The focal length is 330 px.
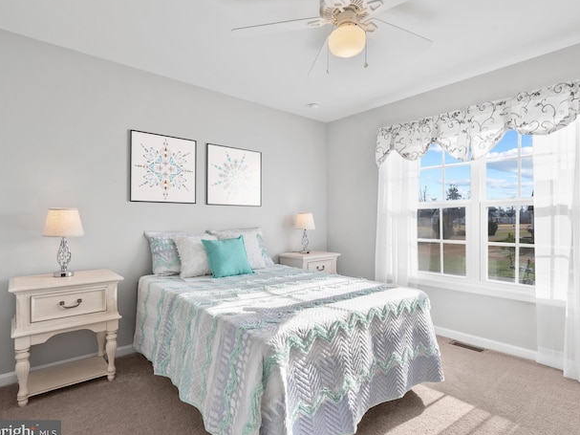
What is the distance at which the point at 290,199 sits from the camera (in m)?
4.31

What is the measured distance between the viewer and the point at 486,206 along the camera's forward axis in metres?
3.21

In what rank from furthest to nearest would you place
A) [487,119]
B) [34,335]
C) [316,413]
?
[487,119]
[34,335]
[316,413]

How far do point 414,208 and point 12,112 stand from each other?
371 centimetres

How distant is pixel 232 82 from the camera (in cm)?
335

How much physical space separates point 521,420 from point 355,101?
329 cm

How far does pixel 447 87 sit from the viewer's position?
3.36m

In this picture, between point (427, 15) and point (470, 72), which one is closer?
point (427, 15)

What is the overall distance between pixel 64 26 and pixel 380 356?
314 cm

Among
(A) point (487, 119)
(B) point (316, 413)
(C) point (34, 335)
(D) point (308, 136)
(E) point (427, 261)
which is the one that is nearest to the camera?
(B) point (316, 413)

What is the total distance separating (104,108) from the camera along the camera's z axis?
2.88 meters

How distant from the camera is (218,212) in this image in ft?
11.8

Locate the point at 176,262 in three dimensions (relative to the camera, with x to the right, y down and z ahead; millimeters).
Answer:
(-1035, 409, 3007)

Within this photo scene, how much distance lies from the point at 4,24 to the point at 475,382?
4.34 m

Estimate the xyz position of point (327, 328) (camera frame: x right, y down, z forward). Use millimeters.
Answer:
(195, 579, 1721)

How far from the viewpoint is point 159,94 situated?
10.4 ft

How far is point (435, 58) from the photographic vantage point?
2846mm

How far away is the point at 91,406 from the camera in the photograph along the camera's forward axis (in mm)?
2162

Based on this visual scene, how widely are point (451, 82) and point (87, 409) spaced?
4.10m

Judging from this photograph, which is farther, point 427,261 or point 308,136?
point 308,136

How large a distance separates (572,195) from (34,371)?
4.37 metres

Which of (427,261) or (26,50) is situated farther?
(427,261)

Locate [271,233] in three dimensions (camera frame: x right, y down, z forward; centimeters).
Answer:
(-22, 20, 409)
